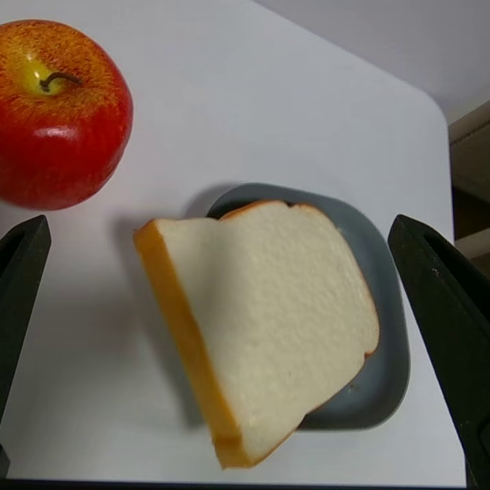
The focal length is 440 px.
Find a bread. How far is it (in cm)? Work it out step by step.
Pixel: (262, 294)
Endpoints: (230, 213), (308, 411)
Size in pixels = √((308 - 230)² + (411 - 213)²) = 213 px
Actual size ≈ 9.9 cm
Depth = focal length · actual size / size in pixels = 440 · 9.9 / 213 = 20.5 cm
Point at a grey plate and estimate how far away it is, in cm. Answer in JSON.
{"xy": [362, 405], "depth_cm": 24.0}
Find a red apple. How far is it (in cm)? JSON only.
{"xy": [41, 104], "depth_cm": 17.6}
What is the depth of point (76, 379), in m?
0.212
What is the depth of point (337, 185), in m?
0.320
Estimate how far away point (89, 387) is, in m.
0.213
